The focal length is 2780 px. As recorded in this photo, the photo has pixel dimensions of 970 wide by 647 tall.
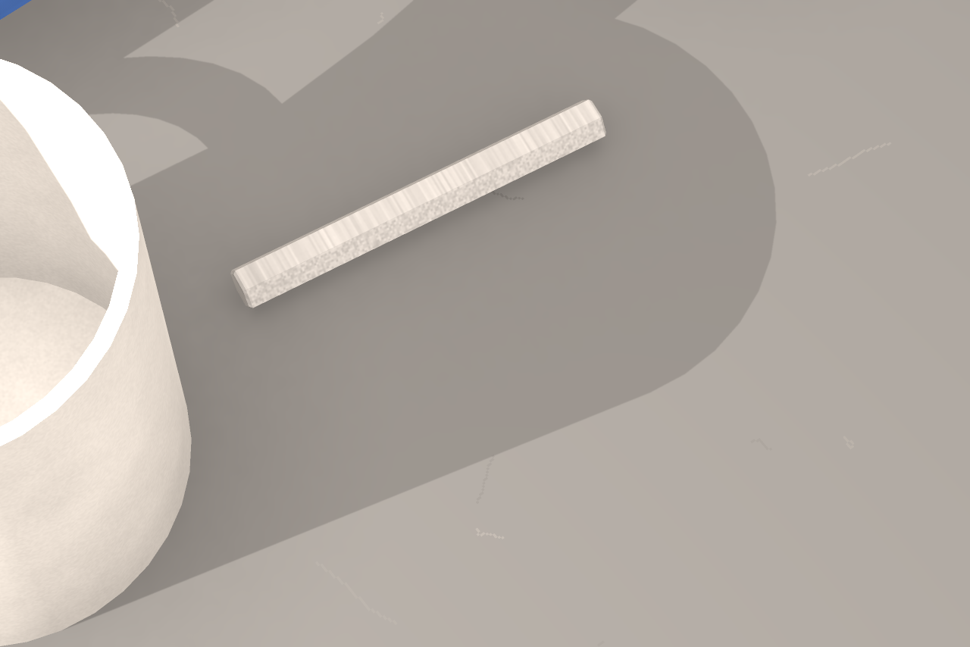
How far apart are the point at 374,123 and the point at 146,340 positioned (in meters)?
0.108

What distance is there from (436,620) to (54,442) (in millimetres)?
98

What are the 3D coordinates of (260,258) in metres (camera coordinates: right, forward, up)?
(-0.043, 0.533, 0.012)

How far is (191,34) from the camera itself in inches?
22.15

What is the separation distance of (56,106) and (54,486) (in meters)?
0.062

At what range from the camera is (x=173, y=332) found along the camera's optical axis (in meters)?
0.535

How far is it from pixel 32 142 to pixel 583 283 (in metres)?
0.118

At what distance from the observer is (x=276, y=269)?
0.532 metres

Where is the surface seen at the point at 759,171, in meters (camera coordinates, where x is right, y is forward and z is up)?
(0.054, 0.550, 0.030)

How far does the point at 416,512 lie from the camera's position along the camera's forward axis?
0.520m

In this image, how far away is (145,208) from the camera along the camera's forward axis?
54.6cm

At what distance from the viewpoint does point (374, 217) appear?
1.761 feet

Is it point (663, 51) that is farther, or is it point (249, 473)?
point (663, 51)

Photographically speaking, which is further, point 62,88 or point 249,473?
point 62,88

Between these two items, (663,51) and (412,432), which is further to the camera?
(663,51)

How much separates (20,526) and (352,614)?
2.98 inches

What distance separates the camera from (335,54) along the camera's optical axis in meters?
0.561

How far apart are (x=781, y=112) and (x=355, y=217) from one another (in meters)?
0.089

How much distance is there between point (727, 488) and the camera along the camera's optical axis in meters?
0.522

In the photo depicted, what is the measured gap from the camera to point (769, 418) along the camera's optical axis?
0.528 metres

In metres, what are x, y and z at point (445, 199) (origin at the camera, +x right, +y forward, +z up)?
(-0.008, 0.540, 0.024)
